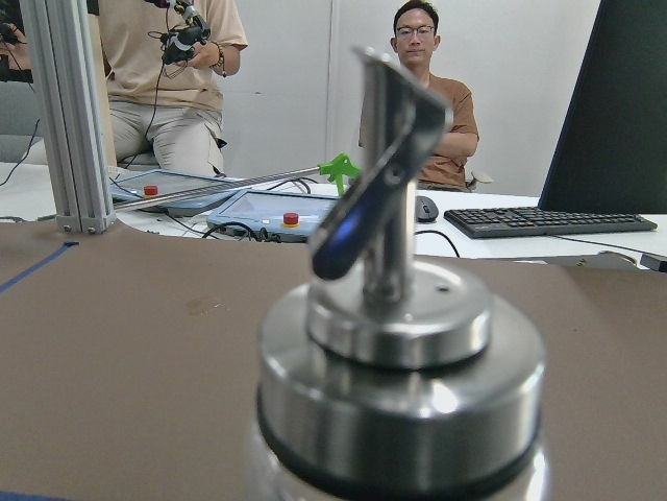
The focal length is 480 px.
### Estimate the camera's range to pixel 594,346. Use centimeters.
44.0 cm

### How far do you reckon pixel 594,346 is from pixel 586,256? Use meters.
0.330 m

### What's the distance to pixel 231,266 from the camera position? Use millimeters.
562 mm

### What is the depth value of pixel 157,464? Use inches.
11.7 in

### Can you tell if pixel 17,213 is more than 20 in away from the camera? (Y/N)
Y

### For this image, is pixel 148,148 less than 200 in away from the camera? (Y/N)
Y

